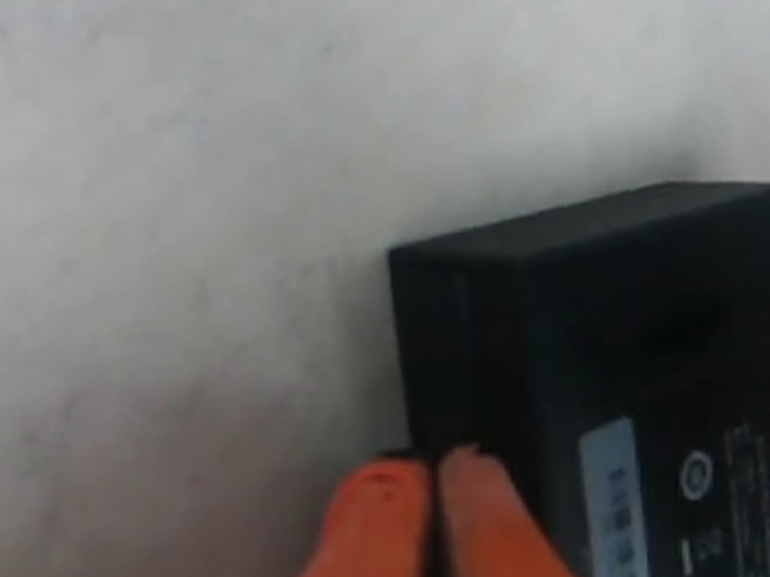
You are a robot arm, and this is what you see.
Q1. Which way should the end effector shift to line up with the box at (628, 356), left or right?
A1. Right.

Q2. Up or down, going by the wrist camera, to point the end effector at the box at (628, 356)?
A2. Up.

